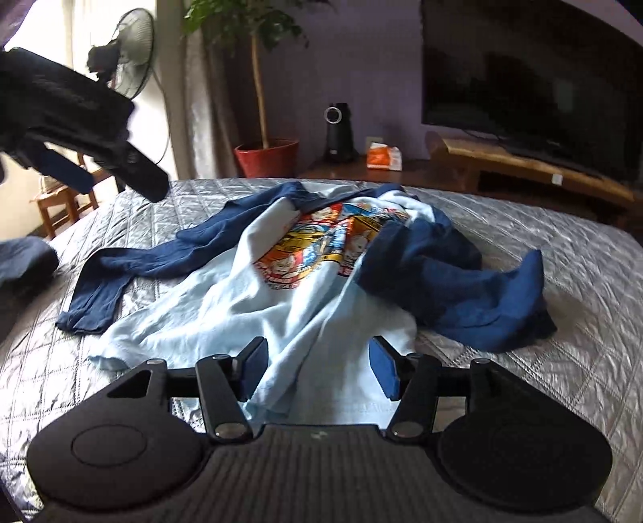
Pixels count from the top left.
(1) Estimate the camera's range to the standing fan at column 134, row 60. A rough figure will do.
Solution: 29 inches
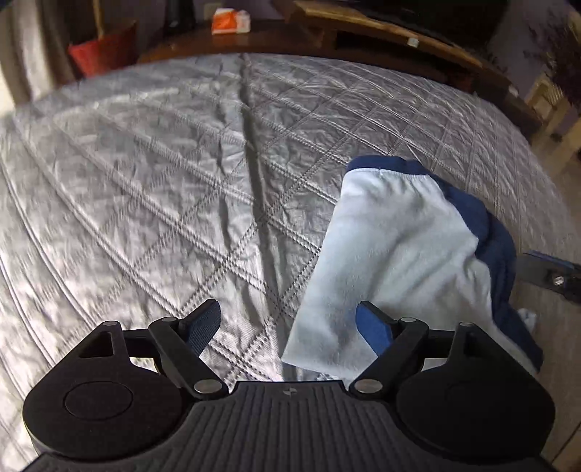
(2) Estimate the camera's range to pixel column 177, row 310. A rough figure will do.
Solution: 7 inches
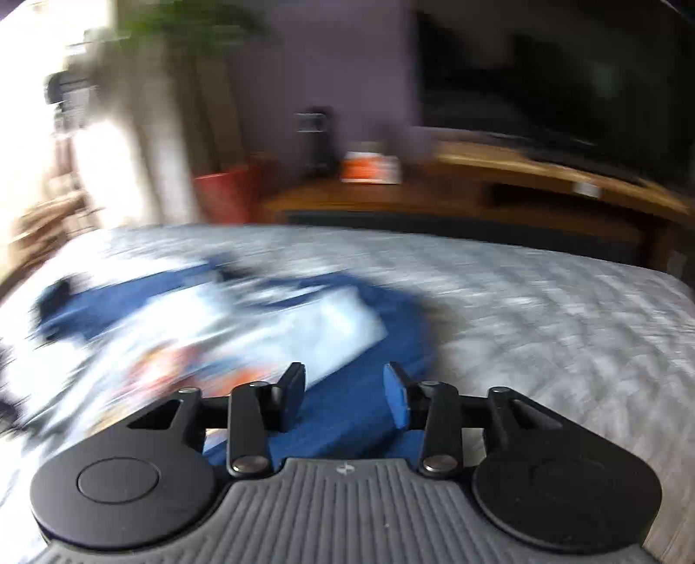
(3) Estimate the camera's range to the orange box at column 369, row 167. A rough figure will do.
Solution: 35 inches
